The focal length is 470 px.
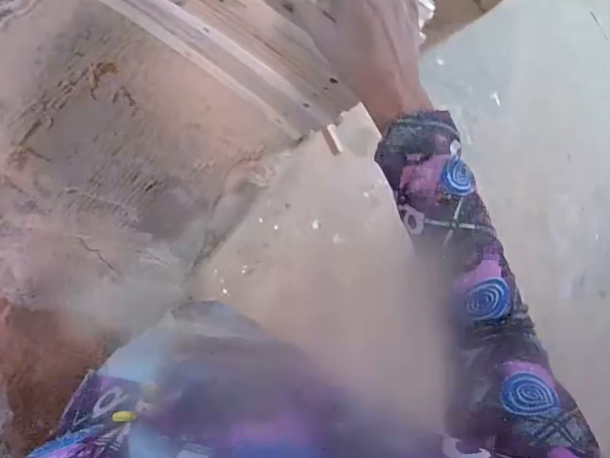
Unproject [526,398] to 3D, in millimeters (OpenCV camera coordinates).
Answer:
(151, 103, 266)

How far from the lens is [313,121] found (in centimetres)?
51.5

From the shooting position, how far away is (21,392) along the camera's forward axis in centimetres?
40.1

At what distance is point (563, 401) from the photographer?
265mm

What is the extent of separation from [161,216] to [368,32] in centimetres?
29.0

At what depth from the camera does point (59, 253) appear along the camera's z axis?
444mm

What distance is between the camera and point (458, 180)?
1.116 feet

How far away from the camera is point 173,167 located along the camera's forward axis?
492mm

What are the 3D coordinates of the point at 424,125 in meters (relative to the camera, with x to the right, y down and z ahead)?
(0.090, -0.073, 0.329)

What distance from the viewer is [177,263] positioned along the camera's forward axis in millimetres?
481

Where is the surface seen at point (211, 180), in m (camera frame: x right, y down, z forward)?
(-0.102, -0.053, 0.506)

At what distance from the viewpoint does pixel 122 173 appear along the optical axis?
475 millimetres

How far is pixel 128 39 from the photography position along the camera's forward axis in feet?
1.648

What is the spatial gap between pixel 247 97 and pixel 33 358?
0.375 metres
